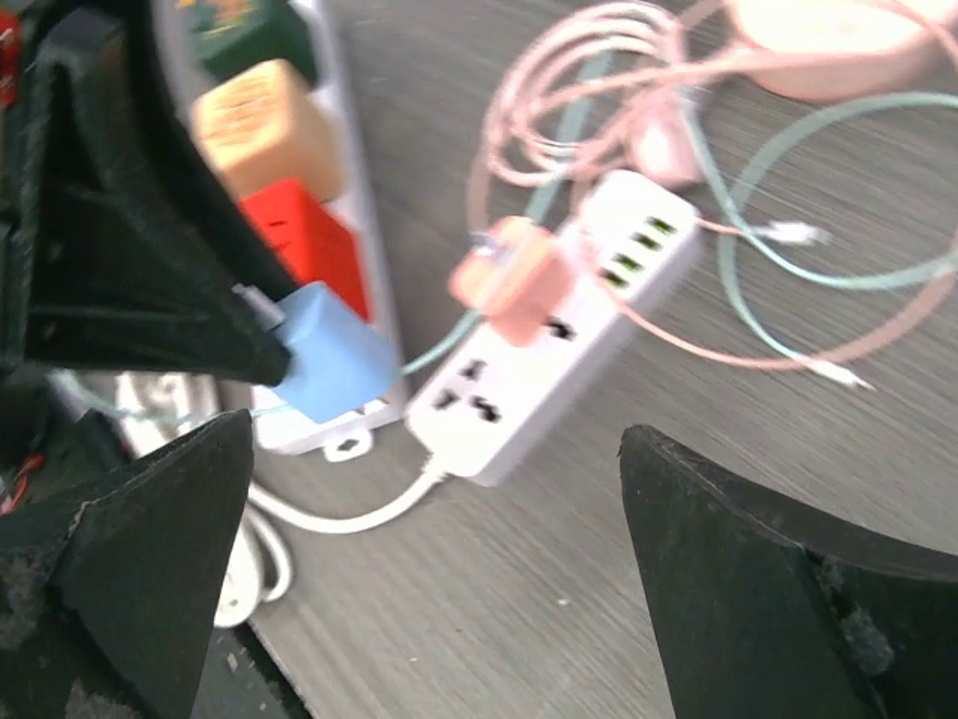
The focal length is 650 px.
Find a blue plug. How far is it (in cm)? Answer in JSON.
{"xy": [343, 370], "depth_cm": 23.1}
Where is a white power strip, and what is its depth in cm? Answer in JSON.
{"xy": [502, 388], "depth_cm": 29.3}
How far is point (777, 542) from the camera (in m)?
0.080
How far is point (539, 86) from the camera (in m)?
0.364
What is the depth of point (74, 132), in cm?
15.4
